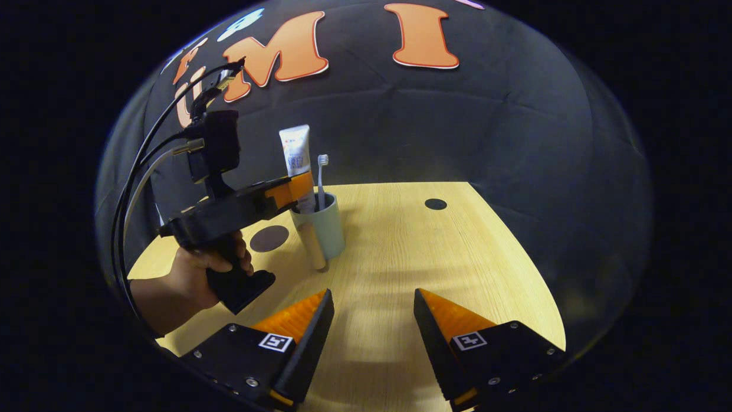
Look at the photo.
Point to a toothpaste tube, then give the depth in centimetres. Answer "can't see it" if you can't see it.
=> 296,150, 19.9 centimeters
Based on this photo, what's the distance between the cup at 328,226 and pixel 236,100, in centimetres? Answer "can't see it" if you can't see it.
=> 51.4 centimeters.
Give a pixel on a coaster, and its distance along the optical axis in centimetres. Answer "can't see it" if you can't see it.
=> 270,238, 35.5 centimeters
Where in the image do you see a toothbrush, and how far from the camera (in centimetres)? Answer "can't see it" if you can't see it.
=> 321,199, 28.8 centimeters
